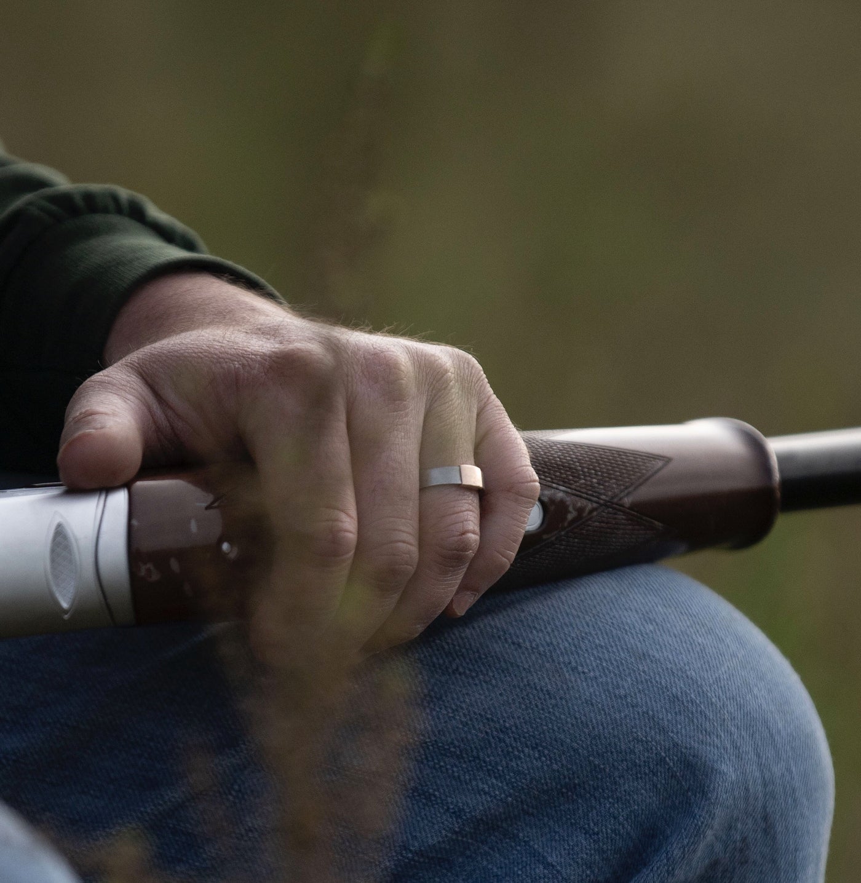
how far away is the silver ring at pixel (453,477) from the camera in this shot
Somewhere near 44.7 centimetres.

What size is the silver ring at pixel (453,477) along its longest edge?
I make the silver ring at pixel (453,477) about 2.1 centimetres.

